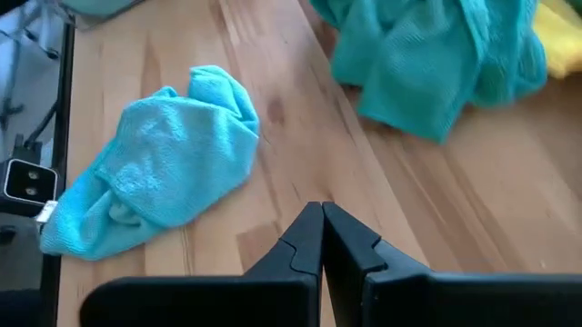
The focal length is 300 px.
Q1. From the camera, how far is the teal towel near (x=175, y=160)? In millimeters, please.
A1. 250 mm

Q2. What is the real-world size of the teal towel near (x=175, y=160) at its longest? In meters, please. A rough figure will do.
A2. 0.23 m

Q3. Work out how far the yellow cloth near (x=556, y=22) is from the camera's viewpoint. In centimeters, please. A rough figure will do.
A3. 20 cm

